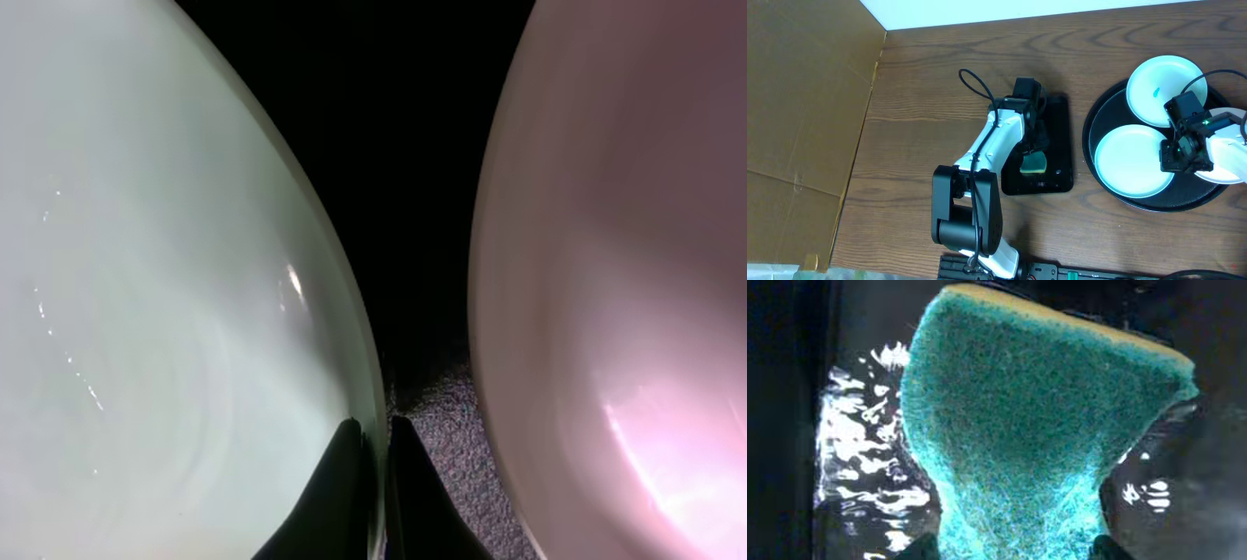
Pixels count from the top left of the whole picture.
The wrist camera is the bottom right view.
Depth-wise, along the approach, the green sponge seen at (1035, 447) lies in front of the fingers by 0.9 centimetres.
